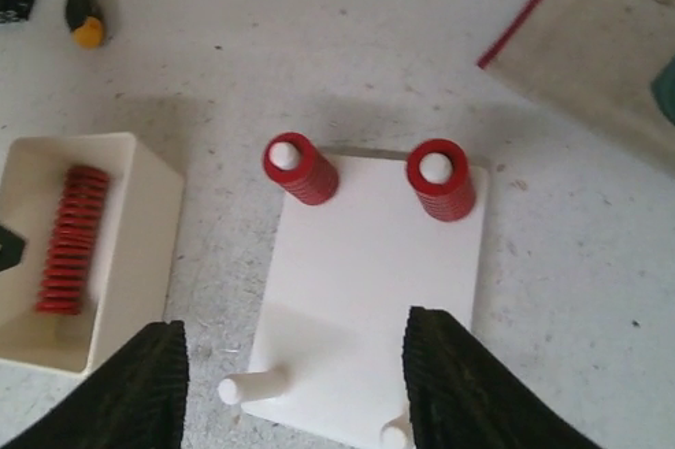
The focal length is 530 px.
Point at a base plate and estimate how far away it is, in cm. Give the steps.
Location: (362, 256)
Endpoints: (338, 441), (399, 162)
Size in the image = sqrt((399 - 338)**2 + (441 - 162)**2) = 286 px
Physical size ~ 16.0 cm
Depth = focal length * physical size / size in the image = 530 * 16.0 / 286 = 29.7 cm
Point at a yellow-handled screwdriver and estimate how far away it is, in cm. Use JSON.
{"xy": [85, 19], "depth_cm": 44.9}
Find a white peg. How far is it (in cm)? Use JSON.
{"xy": [249, 386], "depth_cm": 25.2}
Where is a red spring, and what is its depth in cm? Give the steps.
Location: (73, 238)
Endpoints: (56, 312), (89, 167)
Size in the image = sqrt((89 - 56)**2 + (312 - 167)**2) = 149 px
Physical size ~ 10.5 cm
Depth = focal length * physical size / size in the image = 530 * 10.5 / 149 = 37.3 cm
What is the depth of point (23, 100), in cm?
48.4
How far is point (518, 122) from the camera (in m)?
0.312
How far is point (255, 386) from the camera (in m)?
0.257
